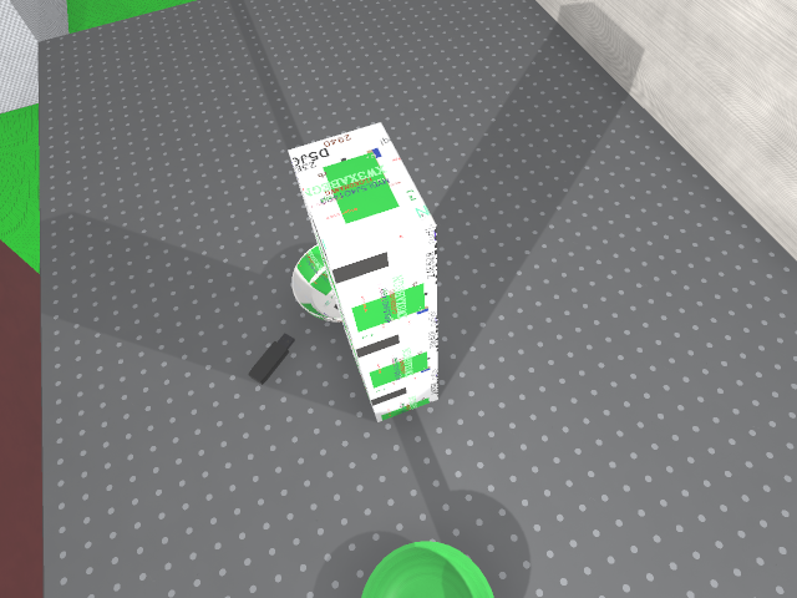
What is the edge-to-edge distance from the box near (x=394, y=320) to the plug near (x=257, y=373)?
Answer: about 52 millimetres
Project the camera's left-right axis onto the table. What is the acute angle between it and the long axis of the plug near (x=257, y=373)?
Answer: about 58 degrees
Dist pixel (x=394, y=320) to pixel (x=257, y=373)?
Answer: about 209 millimetres
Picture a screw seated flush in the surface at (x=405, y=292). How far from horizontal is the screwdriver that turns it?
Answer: about 0 degrees
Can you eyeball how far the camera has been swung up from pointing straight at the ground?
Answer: about 32 degrees
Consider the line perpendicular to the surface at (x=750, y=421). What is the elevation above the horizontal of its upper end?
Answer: about 90 degrees
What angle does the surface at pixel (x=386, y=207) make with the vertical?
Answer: about 90 degrees
